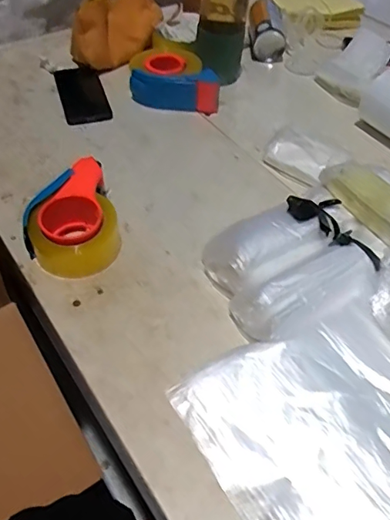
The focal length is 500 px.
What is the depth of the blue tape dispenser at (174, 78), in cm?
89.8
